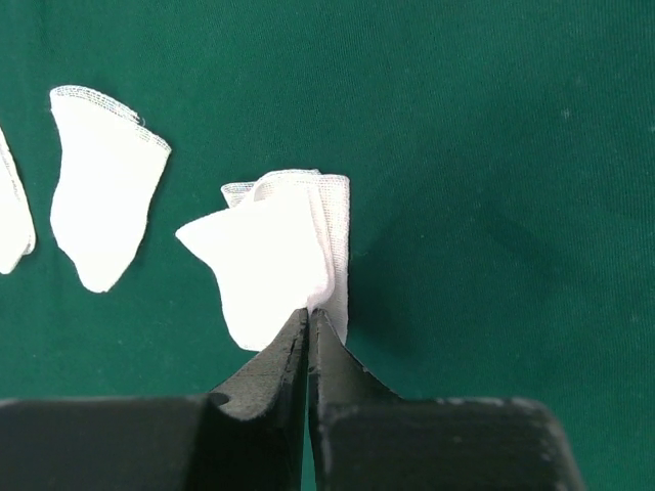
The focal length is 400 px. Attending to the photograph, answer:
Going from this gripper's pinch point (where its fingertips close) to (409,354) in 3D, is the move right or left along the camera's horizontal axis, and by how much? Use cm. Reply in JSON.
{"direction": "right", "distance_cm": 3.6}

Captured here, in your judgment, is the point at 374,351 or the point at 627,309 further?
the point at 374,351

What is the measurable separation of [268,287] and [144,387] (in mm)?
96

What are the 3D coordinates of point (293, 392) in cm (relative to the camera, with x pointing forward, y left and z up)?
(7.8, 0.8, -2.8)

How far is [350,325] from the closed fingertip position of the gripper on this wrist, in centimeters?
1.6

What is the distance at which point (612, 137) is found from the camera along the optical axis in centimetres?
11.2

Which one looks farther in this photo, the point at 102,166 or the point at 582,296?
the point at 102,166

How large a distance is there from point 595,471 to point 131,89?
21.9 cm

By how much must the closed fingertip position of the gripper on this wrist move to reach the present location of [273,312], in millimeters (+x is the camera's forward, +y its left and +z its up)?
(7, 15, 0)

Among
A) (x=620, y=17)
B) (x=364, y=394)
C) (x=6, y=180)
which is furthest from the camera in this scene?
(x=6, y=180)

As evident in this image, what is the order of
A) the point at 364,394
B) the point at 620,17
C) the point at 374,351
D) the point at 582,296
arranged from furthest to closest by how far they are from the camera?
1. the point at 374,351
2. the point at 582,296
3. the point at 620,17
4. the point at 364,394

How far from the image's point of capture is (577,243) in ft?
0.400

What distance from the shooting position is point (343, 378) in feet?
0.272

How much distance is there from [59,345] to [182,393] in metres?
0.073

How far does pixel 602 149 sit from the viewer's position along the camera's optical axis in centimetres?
11.3

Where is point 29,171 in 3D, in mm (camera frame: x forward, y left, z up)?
(173, 134, 34)

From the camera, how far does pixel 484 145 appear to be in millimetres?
122

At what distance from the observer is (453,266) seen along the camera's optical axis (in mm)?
135

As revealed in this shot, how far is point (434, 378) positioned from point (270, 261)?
75 millimetres

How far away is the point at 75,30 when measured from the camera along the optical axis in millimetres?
148

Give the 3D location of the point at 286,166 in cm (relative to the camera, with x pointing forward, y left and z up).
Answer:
(14.1, 1.7, 2.9)

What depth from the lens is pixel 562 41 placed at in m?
0.109

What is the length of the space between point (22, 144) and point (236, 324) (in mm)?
122

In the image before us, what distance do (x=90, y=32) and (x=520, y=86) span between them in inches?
5.97

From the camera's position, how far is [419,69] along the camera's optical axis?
120 millimetres

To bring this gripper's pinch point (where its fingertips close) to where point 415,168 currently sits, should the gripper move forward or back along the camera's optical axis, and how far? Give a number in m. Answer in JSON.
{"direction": "back", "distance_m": 0.019}

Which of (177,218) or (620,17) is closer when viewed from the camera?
(620,17)
